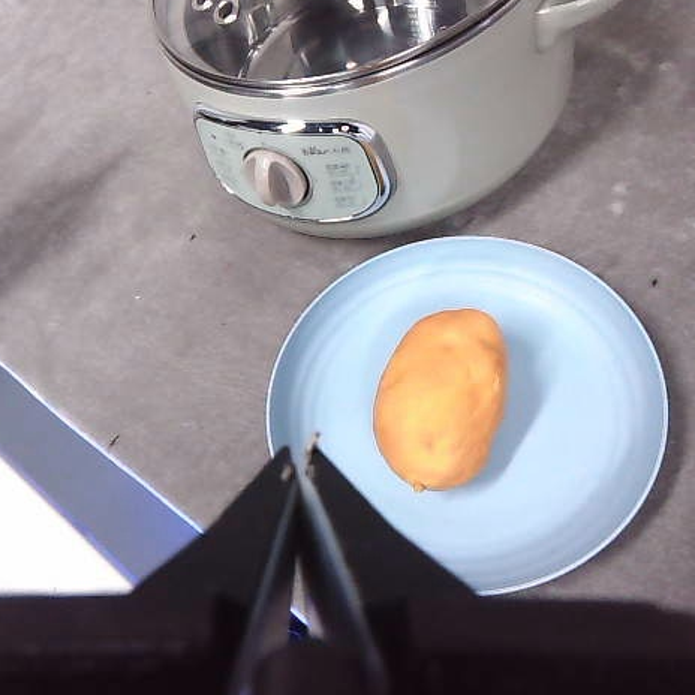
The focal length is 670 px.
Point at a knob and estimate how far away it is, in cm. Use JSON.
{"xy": [273, 174], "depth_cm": 36.8}
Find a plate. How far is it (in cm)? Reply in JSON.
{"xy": [568, 474], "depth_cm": 33.4}
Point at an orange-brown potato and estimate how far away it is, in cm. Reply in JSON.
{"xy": [439, 403], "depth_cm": 31.4}
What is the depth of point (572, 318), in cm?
36.9
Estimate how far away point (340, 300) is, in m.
0.408
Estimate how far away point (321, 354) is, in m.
0.401
